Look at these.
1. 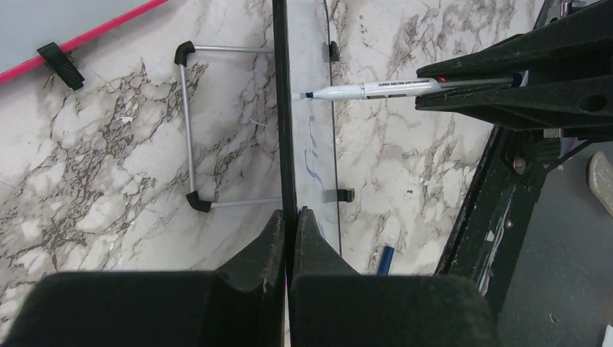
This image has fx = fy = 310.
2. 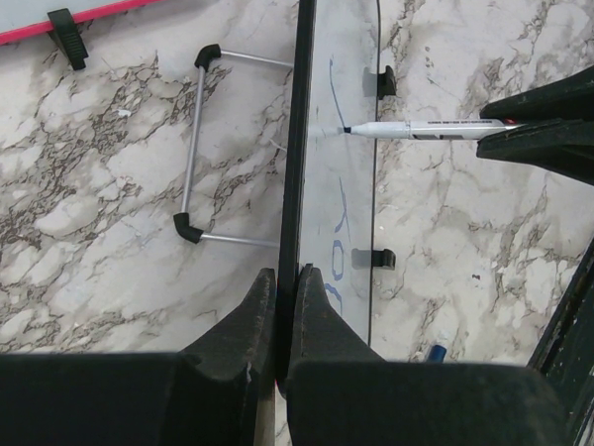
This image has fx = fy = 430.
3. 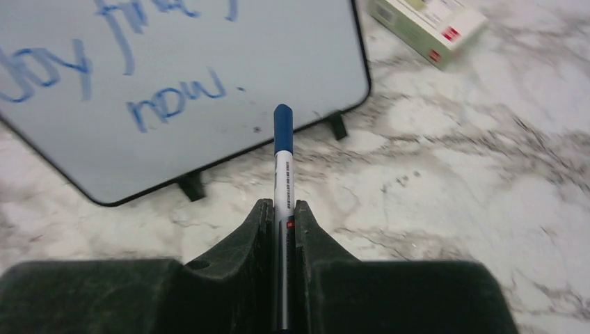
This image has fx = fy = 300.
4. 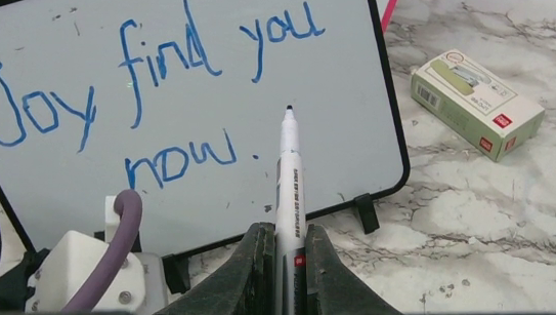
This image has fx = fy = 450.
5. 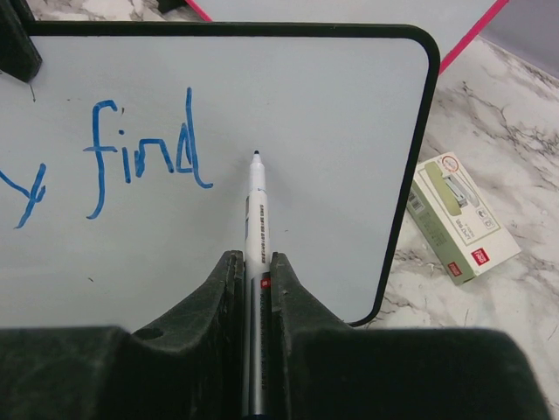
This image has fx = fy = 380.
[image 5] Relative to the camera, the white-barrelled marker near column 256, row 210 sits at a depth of 16.1 cm.
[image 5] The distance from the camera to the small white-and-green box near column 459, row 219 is 33.5 cm.
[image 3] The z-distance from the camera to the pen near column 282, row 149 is 17.3 cm.
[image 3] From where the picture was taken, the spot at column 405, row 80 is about 32.8 cm away.
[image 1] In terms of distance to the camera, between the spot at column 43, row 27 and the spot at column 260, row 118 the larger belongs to the spot at column 260, row 118.
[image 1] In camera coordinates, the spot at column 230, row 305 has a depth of 4.1 cm.
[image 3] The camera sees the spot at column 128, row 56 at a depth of 22.9 cm.
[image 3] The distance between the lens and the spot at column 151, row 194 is 32.6 cm.
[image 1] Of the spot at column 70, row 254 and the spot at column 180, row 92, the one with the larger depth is the spot at column 180, row 92.
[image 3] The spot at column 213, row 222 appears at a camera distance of 30.9 cm.
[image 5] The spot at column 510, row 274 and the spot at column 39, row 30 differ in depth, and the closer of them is the spot at column 39, row 30.
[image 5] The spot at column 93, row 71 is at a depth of 17.3 cm.
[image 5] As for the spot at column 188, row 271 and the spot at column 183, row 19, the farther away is the spot at column 183, row 19.
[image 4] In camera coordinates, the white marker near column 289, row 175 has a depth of 16.1 cm.
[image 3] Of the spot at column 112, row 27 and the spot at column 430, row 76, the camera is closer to the spot at column 112, row 27.
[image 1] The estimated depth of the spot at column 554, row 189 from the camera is 54.8 cm.
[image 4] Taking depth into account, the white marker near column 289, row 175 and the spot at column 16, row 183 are 25.3 cm apart.
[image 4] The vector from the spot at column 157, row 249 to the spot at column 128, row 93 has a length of 12.0 cm.
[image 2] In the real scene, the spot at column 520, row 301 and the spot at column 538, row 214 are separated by 9.7 cm, point to point.
